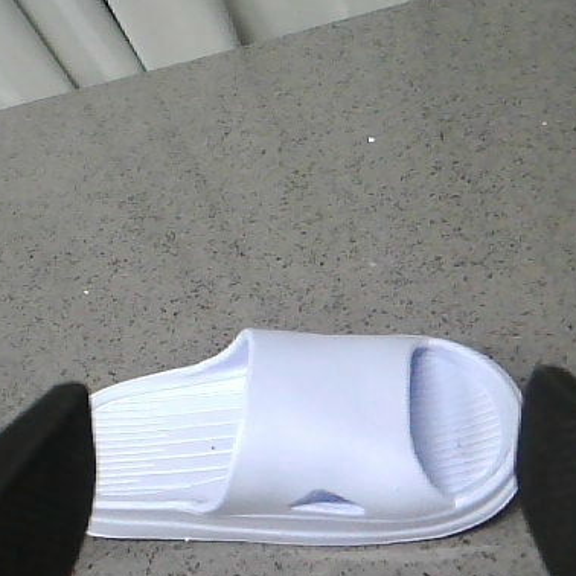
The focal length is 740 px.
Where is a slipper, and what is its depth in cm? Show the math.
Position in the image: (294, 439)
Edges: (300, 542), (308, 334)
Span in the image = √((308 - 300)² + (542 - 334)²) = 208 px
Physical span ≈ 9.4 cm
Distance from the camera = focal length · physical span / span in the image = 740 · 9.4 / 208 = 33.4 cm
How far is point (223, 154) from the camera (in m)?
0.578
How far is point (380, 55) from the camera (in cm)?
60.5
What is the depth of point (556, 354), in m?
0.371
